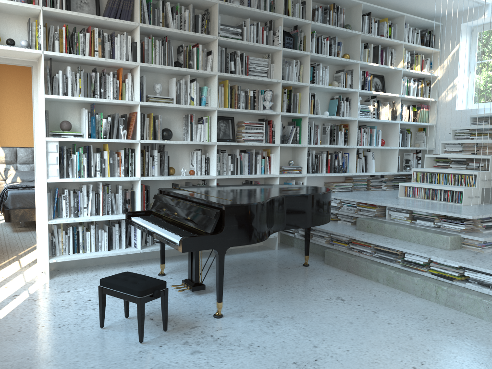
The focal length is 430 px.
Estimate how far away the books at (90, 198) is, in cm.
413.6
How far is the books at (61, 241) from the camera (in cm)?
404.6
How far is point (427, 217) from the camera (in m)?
4.239
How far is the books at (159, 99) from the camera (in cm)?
441.9
